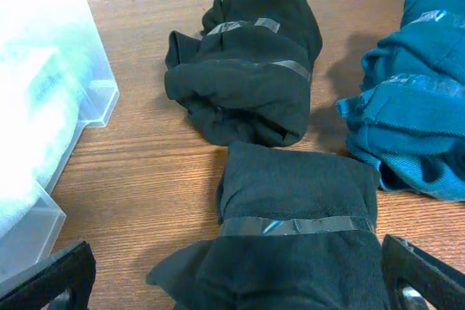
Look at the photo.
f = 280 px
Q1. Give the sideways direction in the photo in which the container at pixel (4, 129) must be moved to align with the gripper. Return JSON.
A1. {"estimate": "right"}

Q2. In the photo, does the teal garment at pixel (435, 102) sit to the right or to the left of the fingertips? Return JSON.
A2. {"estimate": "right"}

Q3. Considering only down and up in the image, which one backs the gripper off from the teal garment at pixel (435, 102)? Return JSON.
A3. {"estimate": "down"}

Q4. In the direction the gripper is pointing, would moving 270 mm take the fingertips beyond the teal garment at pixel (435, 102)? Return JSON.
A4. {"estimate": true}

